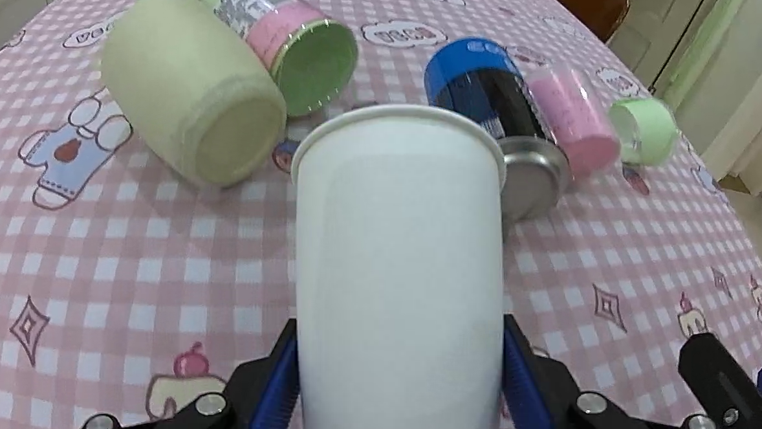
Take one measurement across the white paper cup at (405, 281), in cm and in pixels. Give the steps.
Physical size ≈ 5.6 cm
Opposite edges: (296, 281), (502, 281)
Size in the image = 502 - 296 = 206 px
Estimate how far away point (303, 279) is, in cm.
10.6
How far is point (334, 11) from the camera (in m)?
0.368
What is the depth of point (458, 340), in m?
0.093
